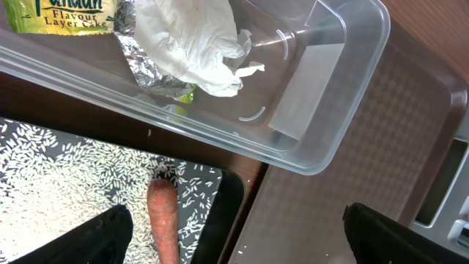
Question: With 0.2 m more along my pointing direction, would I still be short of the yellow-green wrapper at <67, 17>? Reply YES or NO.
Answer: NO

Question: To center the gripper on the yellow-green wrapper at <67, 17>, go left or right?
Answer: left

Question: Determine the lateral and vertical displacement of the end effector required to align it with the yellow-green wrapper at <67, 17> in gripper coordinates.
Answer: 0.122 m left, 0.072 m up

